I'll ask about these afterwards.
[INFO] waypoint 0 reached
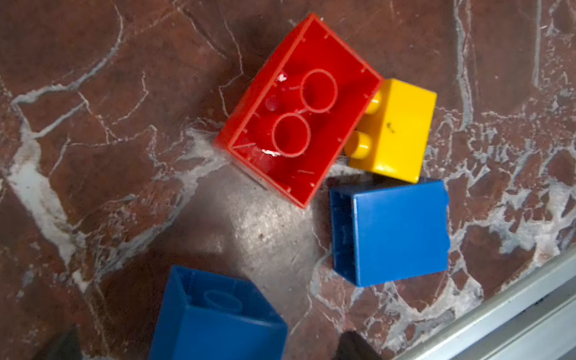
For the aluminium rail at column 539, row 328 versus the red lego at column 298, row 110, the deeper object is the aluminium rail.
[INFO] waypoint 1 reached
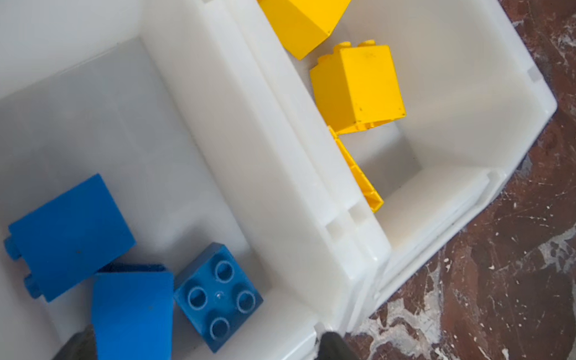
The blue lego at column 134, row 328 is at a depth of 0.14 meters.
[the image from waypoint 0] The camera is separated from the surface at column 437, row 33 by 0.16 meters.
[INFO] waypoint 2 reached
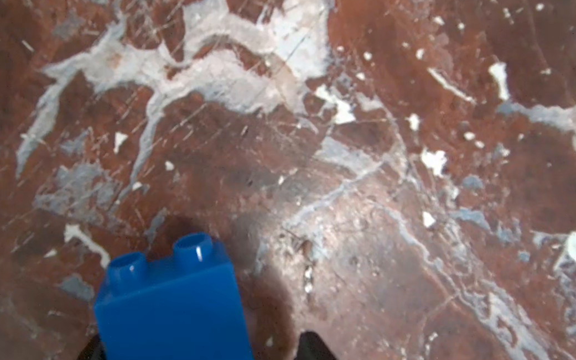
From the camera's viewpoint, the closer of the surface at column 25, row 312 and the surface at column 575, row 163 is the surface at column 25, row 312.
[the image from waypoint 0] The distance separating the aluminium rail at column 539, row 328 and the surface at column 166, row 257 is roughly 0.17 meters.
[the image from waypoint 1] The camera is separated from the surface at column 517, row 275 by 0.29 meters.
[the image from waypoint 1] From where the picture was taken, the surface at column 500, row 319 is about 0.28 meters away.
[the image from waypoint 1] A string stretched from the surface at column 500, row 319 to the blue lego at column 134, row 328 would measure 0.23 meters.
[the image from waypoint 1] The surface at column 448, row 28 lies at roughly 0.20 meters from the camera.
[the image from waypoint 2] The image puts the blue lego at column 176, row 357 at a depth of 0.08 meters.
